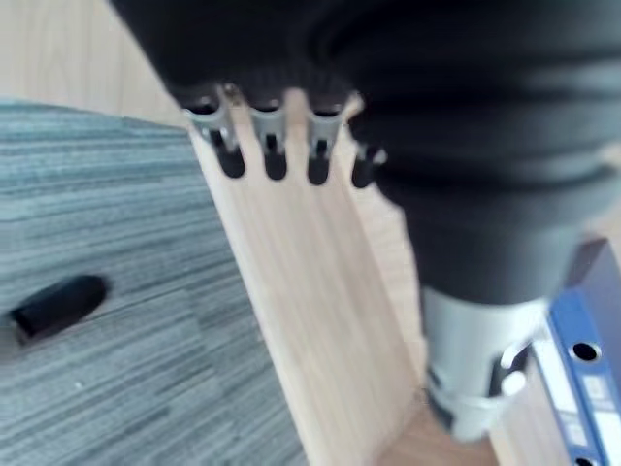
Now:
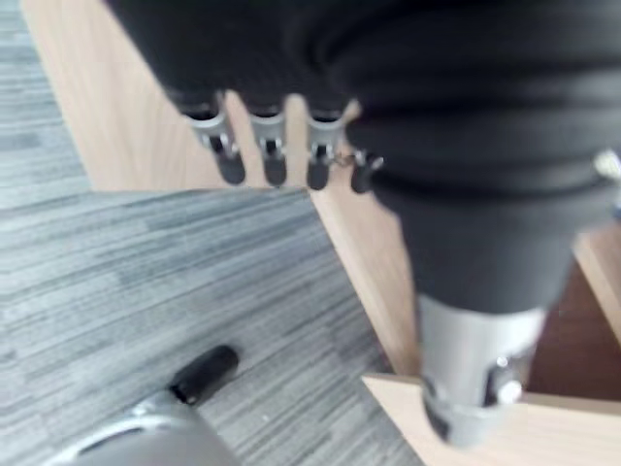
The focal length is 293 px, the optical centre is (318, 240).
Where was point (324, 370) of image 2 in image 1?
[174, 338]
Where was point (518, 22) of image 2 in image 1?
on the gripper
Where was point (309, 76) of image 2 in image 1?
on the gripper
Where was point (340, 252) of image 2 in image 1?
[220, 213]
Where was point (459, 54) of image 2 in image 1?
on the gripper
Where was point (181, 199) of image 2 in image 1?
[5, 115]
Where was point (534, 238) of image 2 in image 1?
on the gripper
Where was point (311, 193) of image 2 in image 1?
[194, 141]
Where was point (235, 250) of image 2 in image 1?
[71, 187]
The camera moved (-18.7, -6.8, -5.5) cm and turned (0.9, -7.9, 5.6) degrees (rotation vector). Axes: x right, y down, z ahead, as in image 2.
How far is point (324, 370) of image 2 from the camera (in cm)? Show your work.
Match in image 1: (174, 338)
Lens distortion: small
Corrected for the turn = (174, 338) rotated by (-0.9, 7.9, -5.6) degrees = (230, 349)
Parallax in x = 230 - 324 = -94 px
Pixels from centre = 230 - 318 = -88 px
Depth = (focal length * move right - pixels from centre * move ahead) / parallax = (293 * (-18.7) - (-88) * (-5.5)) / (-94) = (-5479.1 - 484) / (-94) = -5963.1 / (-94) = 63.4 cm
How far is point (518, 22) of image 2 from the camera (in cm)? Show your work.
Match in image 1: it moves with the camera, so can't triangulate
Depth ≈ 3.3 cm
